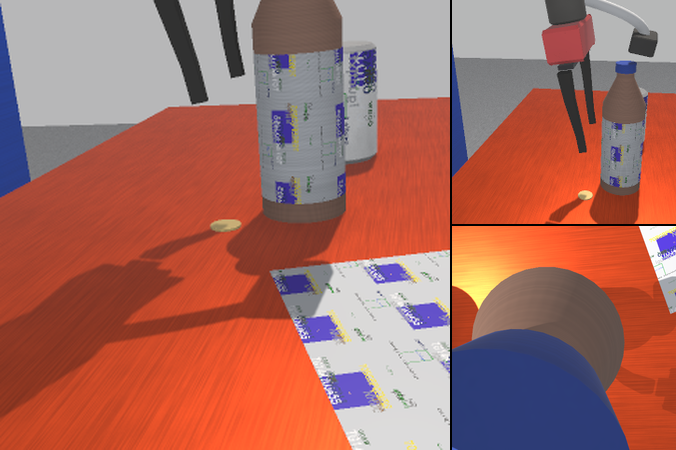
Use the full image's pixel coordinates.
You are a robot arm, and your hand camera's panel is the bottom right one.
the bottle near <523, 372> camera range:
1.9cm
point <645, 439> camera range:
25.2cm
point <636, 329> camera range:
22.6cm
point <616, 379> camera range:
23.7cm
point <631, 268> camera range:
21.3cm
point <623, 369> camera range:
23.5cm
